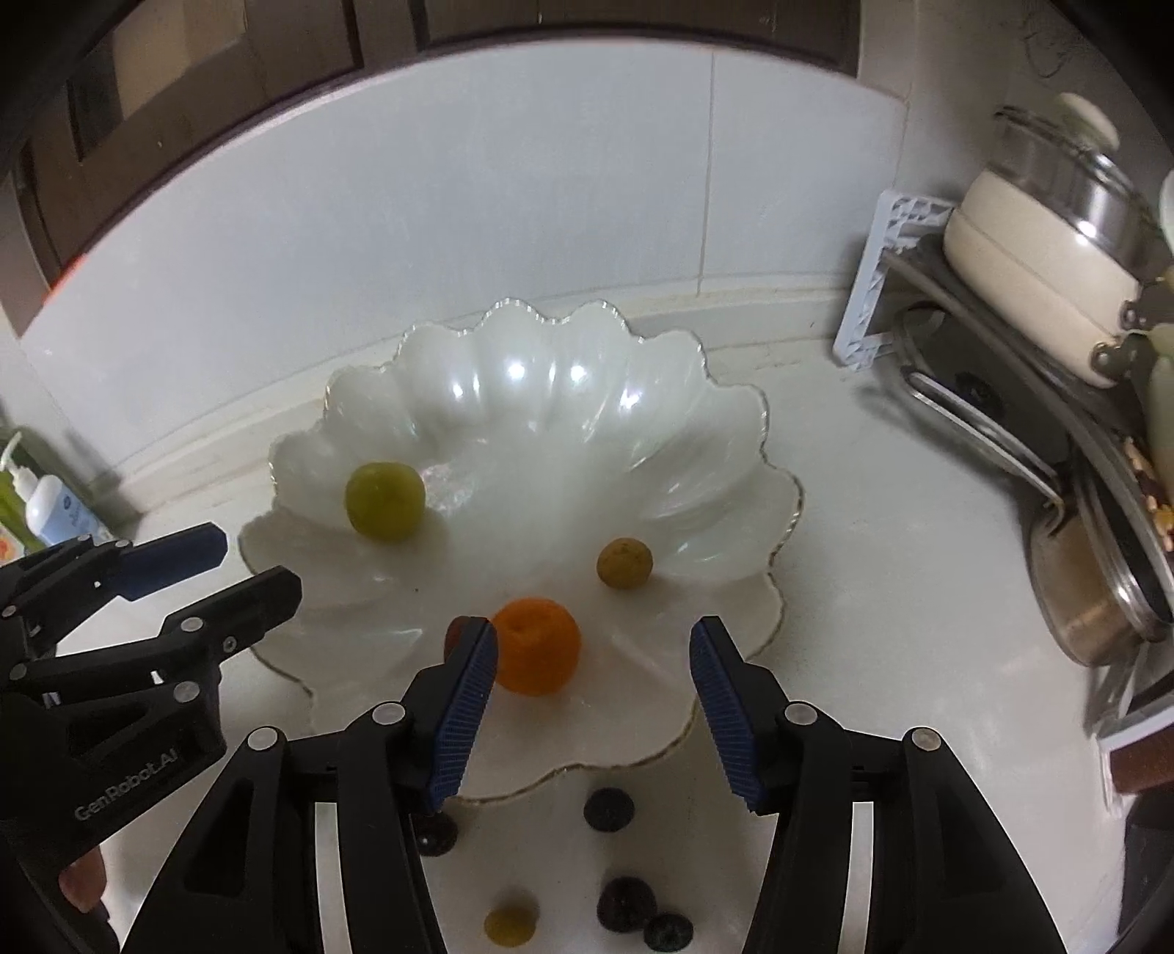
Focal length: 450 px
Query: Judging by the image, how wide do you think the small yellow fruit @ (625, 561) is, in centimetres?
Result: 2.8
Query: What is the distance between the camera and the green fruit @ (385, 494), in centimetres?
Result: 22.9
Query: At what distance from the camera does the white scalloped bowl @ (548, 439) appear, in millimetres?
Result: 296
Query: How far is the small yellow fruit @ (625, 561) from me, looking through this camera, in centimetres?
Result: 22.1
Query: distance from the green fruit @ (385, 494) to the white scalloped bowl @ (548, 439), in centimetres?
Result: 11.4
